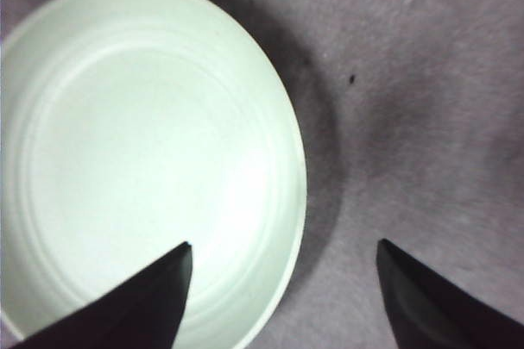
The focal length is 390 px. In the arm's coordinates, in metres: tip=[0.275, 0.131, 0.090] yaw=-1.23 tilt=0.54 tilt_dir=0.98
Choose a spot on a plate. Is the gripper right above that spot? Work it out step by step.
Plate: at (152, 139)
Where the gripper would land: (331, 229)
Error right in the image ≈ -0.097 m
Error up in the image ≈ 0.044 m
Image right, in the arm's axes = (cos(yaw), sin(yaw)) = (cos(-1.23), sin(-1.23)) = (0.334, -0.942)
Image up, in the arm's axes = (-sin(yaw), cos(yaw)) = (0.942, 0.334)
Move = error right × image right + error up × image up = -0.097 × (0.334, -0.942) + 0.044 × (0.942, 0.334) = (0.009, 0.106) m
New position = tip + move = (0.275, 0.131) + (0.009, 0.106) = (0.284, 0.237) m
Length of the move = √(0.009² + 0.106²) = 0.106 m
Lined up (within 0.02 m)? 0.106 ≥ 0.02, so no
